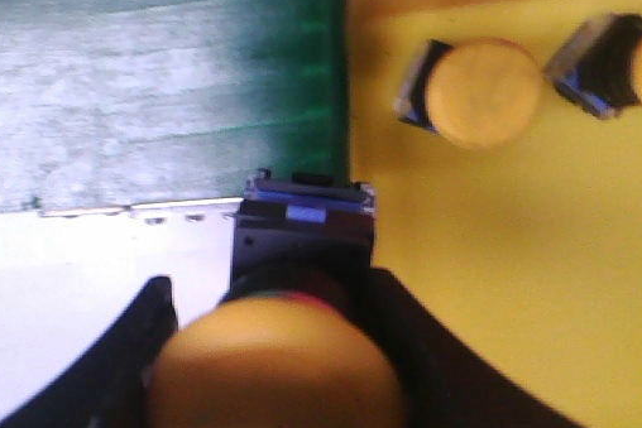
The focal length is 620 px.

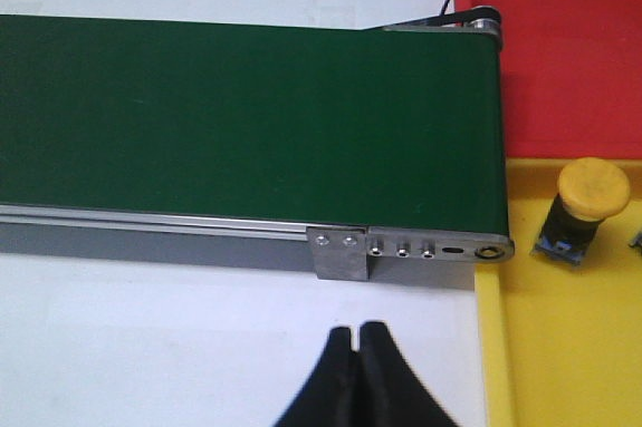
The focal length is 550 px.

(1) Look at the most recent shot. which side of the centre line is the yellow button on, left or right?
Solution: Right
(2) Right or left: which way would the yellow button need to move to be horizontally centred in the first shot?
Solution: Left
